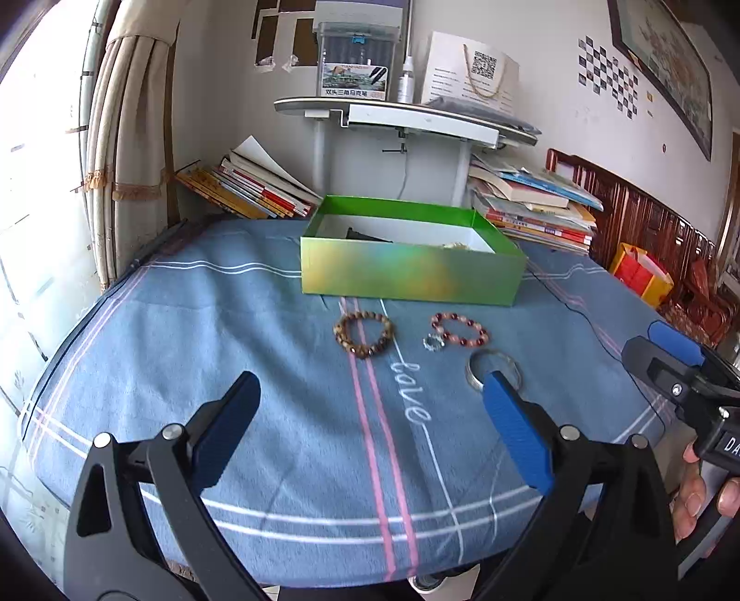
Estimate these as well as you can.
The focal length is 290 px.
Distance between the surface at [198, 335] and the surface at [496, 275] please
approx. 345 millimeters

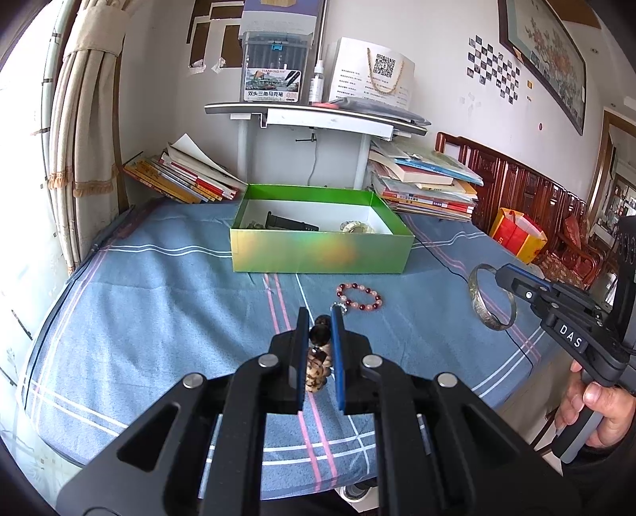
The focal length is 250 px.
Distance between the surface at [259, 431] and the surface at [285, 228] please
approx. 425 millimeters

